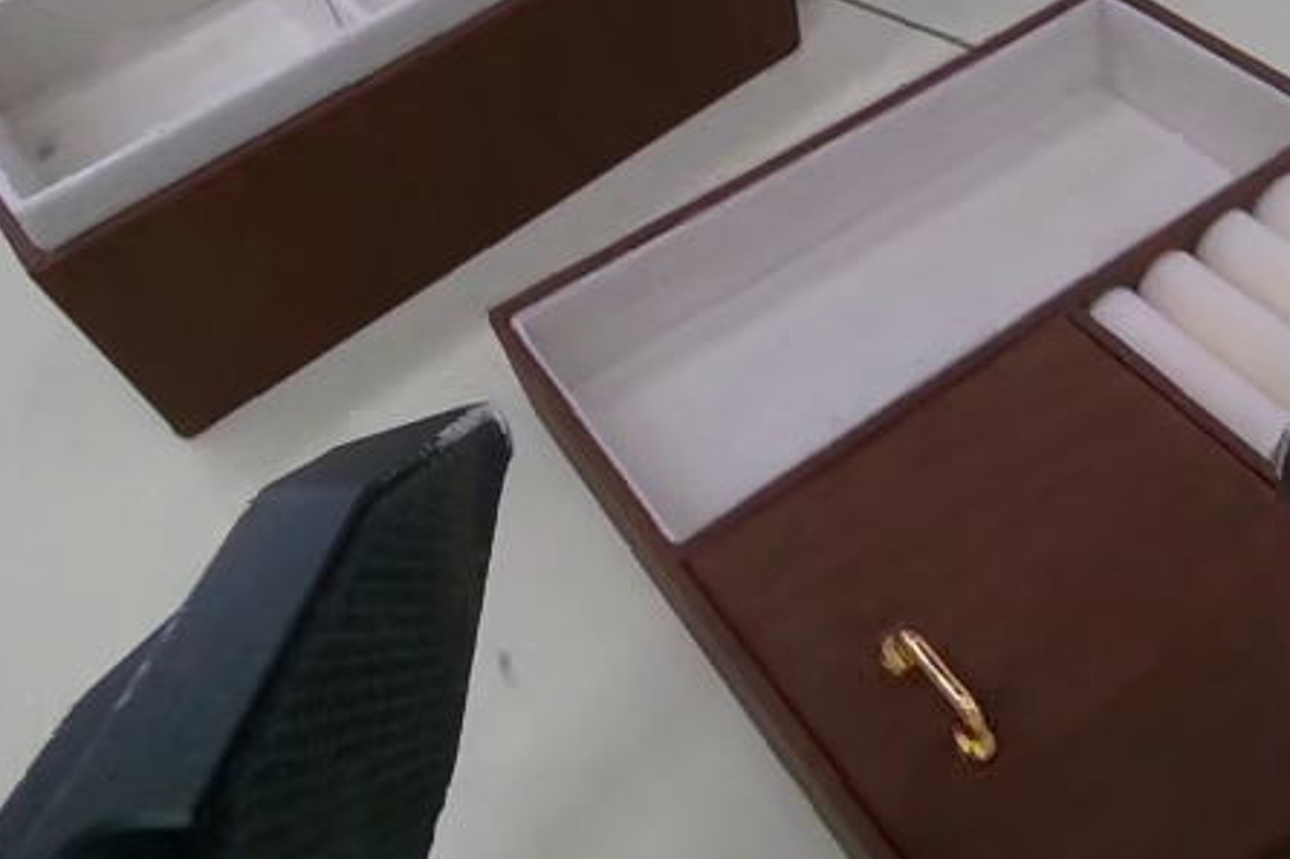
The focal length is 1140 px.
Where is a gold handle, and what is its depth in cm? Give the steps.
Position in the image: (906, 652)
Endpoints: (890, 637), (994, 754)
Size in pixels = sqrt((994 - 890)^2 + (754 - 637)^2) = 157 px
Real size ≈ 2.0 cm
Distance from the camera = focal length * real size / size in pixels = 1140 * 2.0 / 157 = 14.5 cm
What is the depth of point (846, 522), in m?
0.171
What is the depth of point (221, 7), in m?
0.312
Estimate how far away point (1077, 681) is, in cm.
15.1
